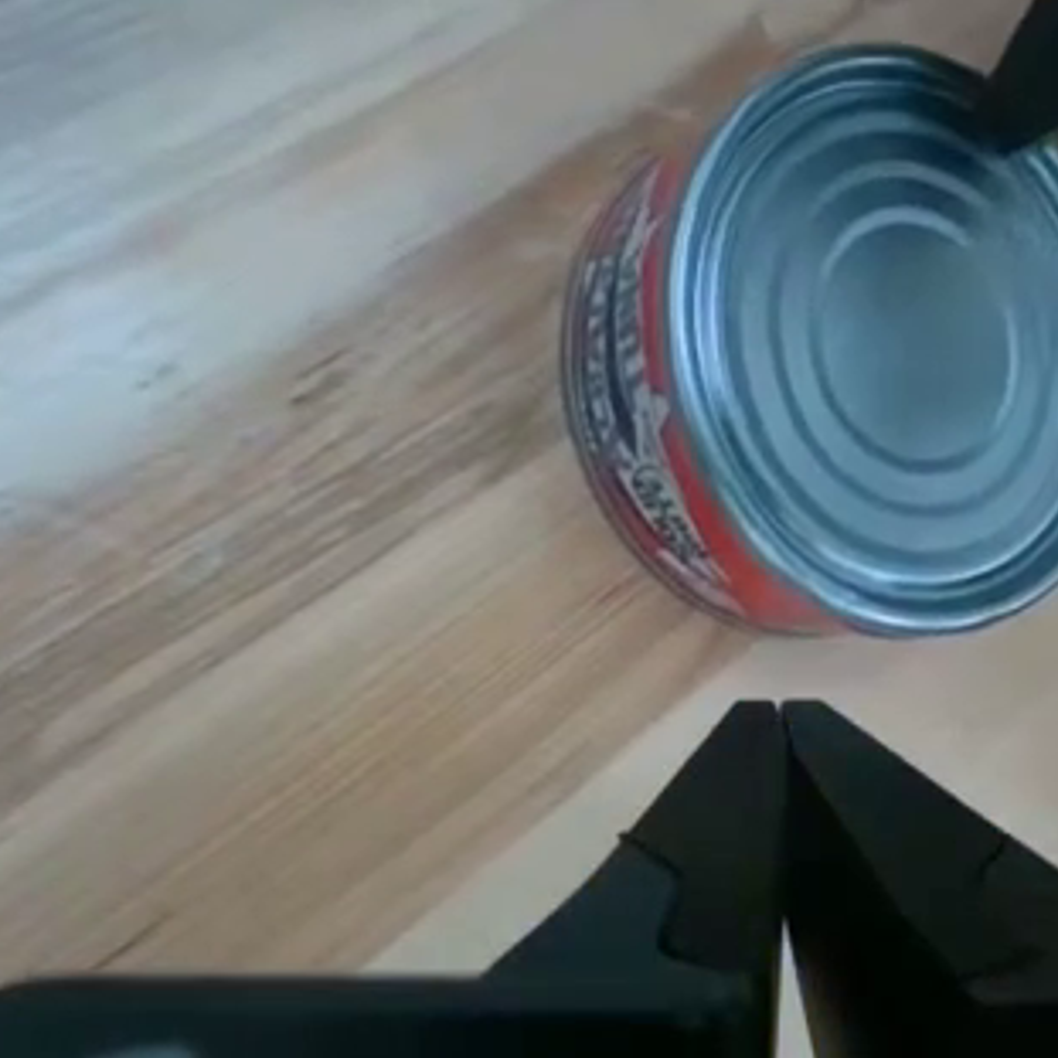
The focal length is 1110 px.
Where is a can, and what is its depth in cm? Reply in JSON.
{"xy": [855, 355], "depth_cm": 14.6}
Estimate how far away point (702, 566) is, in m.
0.152
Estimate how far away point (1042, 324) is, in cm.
15.9
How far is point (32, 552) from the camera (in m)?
0.132
